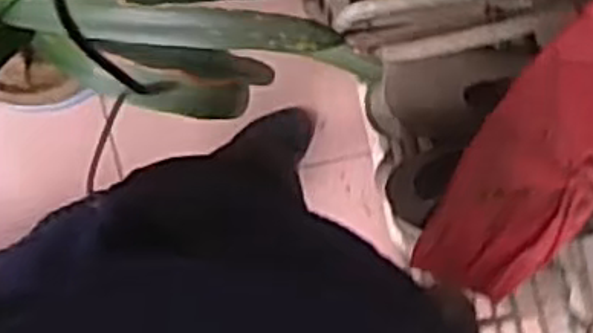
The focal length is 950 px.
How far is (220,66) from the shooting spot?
43.45 inches

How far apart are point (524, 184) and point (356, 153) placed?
1.808 ft

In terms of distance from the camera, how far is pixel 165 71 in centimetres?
102.4

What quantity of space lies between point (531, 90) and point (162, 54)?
16.58 inches

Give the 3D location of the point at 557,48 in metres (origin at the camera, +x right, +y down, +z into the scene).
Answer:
(0.245, -0.112, 0.872)

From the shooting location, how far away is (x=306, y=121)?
145.7 centimetres

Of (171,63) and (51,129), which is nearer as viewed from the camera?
(171,63)

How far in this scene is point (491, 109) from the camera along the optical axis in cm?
90.2

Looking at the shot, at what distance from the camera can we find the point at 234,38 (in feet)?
3.135

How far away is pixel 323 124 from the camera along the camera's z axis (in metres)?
1.461

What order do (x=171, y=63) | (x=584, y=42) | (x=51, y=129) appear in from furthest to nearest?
(x=51, y=129), (x=171, y=63), (x=584, y=42)

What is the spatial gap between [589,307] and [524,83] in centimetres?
42.3

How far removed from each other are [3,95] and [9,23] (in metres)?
0.288

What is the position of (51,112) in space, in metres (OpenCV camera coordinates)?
(-0.344, -0.077, 1.378)

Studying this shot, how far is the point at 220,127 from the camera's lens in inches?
58.71

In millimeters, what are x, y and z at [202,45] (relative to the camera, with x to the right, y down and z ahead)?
(-92, -120, 950)

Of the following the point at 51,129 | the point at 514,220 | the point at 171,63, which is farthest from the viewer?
the point at 51,129

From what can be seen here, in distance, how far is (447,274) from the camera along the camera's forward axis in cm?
96.4

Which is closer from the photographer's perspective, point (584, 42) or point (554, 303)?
point (584, 42)

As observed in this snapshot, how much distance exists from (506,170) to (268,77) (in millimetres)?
494

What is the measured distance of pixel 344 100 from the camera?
1455mm

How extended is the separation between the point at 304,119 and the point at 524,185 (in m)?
0.563

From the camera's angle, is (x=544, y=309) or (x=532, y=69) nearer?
(x=532, y=69)
